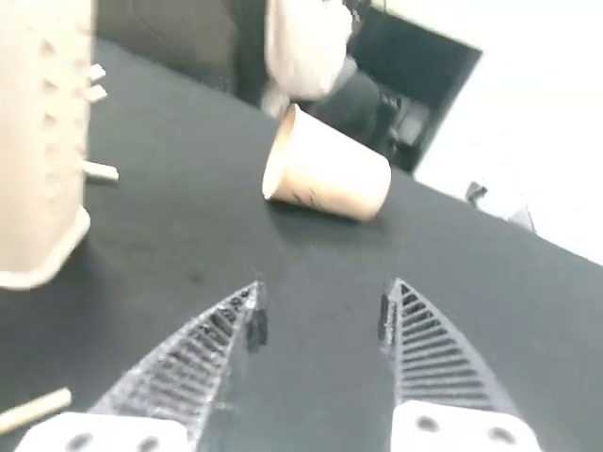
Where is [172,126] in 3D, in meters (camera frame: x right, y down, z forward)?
(-0.112, -0.085, 0.386)

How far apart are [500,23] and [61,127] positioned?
1.529m

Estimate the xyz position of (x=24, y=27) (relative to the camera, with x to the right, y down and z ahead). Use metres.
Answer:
(-0.098, -0.070, 0.154)

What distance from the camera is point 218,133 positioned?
0.401 metres

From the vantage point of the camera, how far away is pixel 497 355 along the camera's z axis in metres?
0.296

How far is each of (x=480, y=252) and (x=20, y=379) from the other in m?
0.348

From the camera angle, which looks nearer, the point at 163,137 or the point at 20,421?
the point at 20,421

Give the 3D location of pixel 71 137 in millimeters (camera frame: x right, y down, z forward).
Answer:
(-110, -41, 209)

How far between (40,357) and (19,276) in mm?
49

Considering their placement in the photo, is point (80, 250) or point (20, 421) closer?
point (20, 421)

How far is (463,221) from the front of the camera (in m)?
0.411

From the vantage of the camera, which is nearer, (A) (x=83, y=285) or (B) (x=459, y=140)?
(A) (x=83, y=285)

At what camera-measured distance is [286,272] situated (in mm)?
294

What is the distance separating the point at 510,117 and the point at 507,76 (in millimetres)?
132

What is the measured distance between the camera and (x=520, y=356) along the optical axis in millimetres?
302

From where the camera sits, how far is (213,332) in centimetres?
10.6

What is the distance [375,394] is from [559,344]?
0.172 m

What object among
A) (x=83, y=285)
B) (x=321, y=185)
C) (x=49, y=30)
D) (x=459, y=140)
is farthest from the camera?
(x=459, y=140)

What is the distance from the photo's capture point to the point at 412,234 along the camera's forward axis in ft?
1.225

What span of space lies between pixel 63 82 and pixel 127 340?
13.0 centimetres

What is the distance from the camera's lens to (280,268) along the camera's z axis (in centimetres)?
29.6

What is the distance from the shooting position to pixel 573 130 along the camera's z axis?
129.8 cm

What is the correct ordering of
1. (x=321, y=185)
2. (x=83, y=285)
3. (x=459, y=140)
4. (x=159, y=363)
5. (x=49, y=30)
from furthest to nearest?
(x=459, y=140) → (x=321, y=185) → (x=83, y=285) → (x=49, y=30) → (x=159, y=363)
